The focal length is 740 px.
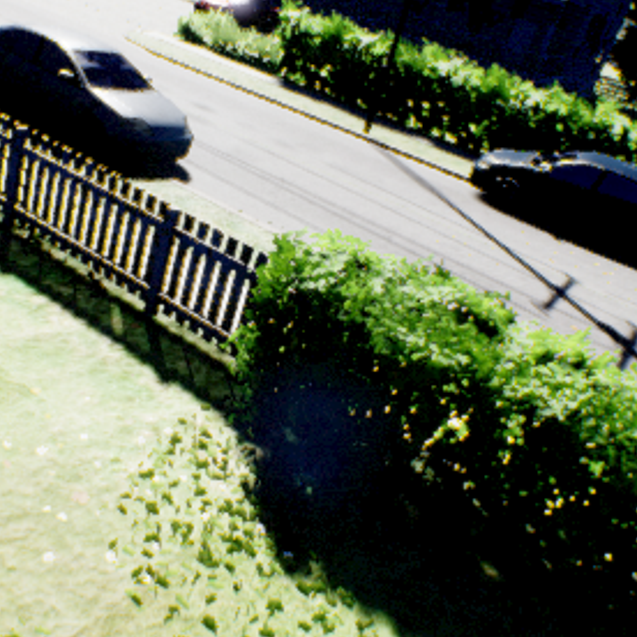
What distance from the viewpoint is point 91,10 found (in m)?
27.0

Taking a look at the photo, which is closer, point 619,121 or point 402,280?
point 402,280

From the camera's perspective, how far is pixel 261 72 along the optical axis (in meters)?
24.5

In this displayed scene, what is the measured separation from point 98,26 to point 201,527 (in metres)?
22.8

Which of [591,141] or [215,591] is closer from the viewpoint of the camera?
[215,591]

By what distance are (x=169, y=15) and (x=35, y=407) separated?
3041 centimetres

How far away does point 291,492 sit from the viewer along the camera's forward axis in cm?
628

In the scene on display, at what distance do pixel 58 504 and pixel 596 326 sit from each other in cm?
924

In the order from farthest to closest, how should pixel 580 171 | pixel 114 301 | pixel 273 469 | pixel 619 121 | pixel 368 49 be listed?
pixel 368 49, pixel 619 121, pixel 580 171, pixel 114 301, pixel 273 469

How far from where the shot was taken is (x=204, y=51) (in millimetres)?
25022

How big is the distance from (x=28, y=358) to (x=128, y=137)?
5988 millimetres

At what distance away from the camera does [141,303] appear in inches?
326

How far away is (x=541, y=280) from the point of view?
13.4 metres

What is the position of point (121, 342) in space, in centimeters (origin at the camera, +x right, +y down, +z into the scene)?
(-206, 22, 750)

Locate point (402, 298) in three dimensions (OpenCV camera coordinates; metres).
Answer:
(0.64, -0.18, 5.96)

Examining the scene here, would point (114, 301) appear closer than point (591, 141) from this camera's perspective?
Yes

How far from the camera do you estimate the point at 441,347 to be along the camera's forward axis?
228 inches

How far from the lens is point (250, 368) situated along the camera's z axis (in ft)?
23.0

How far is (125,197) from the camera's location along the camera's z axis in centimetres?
798

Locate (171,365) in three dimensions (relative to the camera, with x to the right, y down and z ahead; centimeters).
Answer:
(-151, 45, 742)

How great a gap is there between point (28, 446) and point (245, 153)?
10.5m

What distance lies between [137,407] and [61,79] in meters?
7.52

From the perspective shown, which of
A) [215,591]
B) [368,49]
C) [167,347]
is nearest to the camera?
[215,591]
